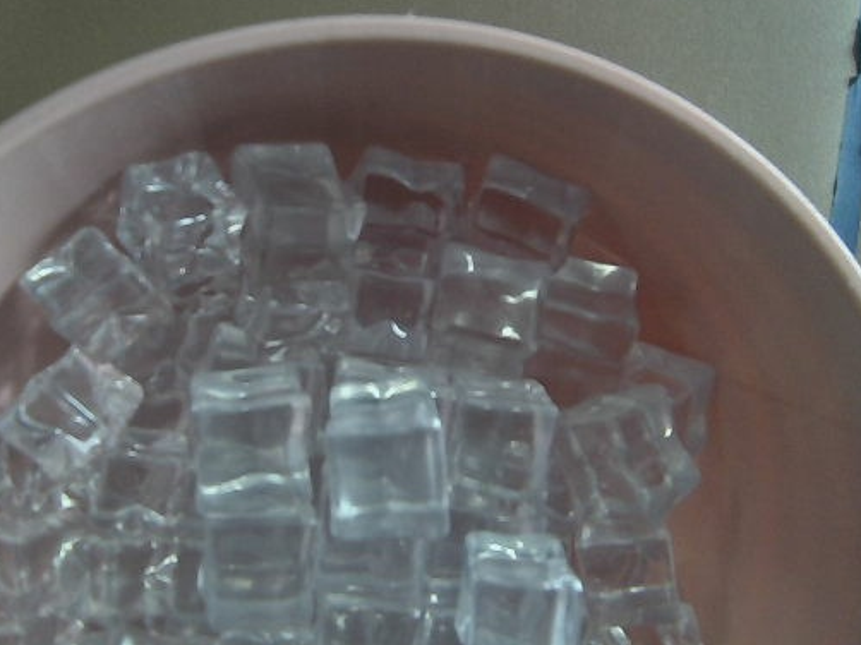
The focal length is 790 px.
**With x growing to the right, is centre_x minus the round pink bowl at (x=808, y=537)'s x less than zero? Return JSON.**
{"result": "yes"}

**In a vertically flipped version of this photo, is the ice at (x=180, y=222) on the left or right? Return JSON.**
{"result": "left"}

